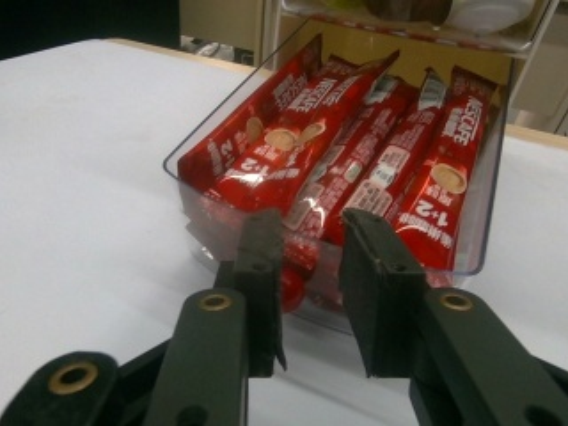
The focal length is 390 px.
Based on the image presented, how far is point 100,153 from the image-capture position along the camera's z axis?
27.1 centimetres

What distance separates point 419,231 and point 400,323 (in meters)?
0.07

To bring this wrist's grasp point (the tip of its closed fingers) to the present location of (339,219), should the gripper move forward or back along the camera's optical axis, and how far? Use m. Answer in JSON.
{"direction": "forward", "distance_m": 0.036}

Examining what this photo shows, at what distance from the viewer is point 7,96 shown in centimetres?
33.0

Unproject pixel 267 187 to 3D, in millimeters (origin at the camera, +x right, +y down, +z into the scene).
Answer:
(-7, -11, 159)

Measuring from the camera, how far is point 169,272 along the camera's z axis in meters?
0.19

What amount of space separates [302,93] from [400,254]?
0.15m

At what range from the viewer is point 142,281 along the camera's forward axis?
0.18m

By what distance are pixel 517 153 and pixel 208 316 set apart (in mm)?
352

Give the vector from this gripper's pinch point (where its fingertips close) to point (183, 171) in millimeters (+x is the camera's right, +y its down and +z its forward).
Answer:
(-47, -23, 41)

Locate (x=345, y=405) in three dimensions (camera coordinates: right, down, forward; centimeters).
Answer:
(2.3, 7.2, 14.5)

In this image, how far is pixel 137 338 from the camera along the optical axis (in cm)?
15.8

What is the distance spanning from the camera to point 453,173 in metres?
0.16

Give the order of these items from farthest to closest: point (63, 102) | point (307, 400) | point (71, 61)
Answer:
point (71, 61), point (63, 102), point (307, 400)

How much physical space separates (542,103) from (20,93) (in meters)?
1.56

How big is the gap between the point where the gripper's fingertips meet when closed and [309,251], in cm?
0.9

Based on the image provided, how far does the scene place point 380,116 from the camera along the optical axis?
0.20 metres

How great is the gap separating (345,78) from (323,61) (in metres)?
0.04

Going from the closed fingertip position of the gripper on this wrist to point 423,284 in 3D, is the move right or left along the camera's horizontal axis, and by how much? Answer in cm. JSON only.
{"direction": "right", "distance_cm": 1.9}

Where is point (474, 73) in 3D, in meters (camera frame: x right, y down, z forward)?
(0.106, -0.078, 0.215)

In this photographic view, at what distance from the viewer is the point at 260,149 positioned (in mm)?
178

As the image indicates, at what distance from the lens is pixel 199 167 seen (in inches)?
6.31

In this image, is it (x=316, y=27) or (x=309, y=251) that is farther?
(x=316, y=27)

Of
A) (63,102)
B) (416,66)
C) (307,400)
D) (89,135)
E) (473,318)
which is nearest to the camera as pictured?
(473,318)

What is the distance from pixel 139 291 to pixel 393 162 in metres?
0.13

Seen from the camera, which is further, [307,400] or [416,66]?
[416,66]

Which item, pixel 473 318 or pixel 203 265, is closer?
pixel 473 318
